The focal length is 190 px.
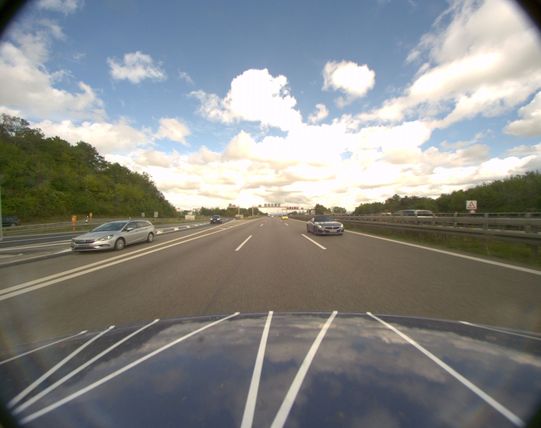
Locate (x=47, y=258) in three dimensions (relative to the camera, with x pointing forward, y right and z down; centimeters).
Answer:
(852, -1008, 189)

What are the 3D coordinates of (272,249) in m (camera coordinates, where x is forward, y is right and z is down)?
(8.92, 0.04, 1.54)

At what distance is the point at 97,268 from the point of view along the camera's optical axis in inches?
260

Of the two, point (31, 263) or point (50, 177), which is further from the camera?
point (50, 177)

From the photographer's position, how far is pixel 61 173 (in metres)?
45.0

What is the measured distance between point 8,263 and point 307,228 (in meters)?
15.6

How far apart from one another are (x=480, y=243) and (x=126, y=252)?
1512 cm

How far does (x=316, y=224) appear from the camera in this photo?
15.1m

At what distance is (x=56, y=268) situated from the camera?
6661mm

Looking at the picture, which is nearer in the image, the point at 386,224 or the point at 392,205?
the point at 386,224

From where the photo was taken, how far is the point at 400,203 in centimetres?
7369

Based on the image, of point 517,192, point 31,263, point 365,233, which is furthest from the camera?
point 517,192

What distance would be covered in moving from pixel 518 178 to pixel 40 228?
111 meters

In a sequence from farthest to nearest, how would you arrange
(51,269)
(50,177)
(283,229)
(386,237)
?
1. (50,177)
2. (283,229)
3. (386,237)
4. (51,269)

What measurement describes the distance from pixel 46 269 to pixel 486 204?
105 m

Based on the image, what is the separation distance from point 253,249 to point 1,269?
902 cm

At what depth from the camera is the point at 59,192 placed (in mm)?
39640

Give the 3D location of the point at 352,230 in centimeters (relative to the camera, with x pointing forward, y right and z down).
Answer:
(1652, 703, 125)

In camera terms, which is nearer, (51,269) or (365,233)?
(51,269)

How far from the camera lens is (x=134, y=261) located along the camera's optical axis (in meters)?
7.31

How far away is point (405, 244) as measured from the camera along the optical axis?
9212 millimetres

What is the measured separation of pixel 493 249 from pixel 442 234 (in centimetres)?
151

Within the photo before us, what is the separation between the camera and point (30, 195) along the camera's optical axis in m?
34.1
